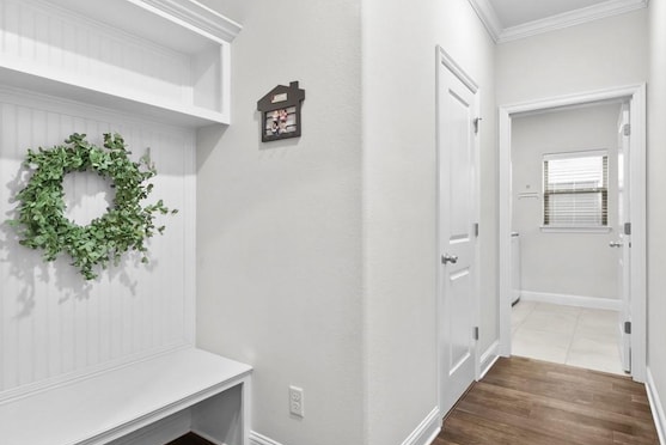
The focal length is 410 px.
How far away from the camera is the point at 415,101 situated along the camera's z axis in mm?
1996

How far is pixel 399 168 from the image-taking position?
6.05 ft

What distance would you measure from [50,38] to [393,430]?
2178 millimetres

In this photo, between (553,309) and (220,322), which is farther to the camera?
(553,309)

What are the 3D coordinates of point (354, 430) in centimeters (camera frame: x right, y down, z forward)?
(8, 81, 160)

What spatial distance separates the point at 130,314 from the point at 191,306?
0.33 meters

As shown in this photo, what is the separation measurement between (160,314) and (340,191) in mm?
1149

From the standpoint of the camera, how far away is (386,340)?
1.72m

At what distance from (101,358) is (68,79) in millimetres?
1182

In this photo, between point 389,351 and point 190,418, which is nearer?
point 389,351

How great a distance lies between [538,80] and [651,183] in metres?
1.12

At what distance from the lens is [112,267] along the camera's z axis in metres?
1.85

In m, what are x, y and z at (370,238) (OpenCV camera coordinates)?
(0.14, 0.06, 1.60)

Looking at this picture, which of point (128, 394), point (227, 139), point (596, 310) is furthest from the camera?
point (596, 310)

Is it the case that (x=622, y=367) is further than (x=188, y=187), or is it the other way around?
(x=622, y=367)

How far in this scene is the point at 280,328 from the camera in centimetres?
182

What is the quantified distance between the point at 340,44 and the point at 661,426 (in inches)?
98.2

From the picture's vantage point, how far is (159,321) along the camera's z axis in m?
2.03

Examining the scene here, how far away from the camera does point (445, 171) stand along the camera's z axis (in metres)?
2.33

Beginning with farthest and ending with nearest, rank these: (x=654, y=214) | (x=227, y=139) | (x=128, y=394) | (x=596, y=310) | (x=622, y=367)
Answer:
(x=596, y=310) > (x=622, y=367) > (x=654, y=214) > (x=227, y=139) > (x=128, y=394)

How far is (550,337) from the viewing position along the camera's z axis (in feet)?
13.0

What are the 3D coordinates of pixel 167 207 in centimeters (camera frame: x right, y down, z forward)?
(-85, -8, 206)

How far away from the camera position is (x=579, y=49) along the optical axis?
3.17m
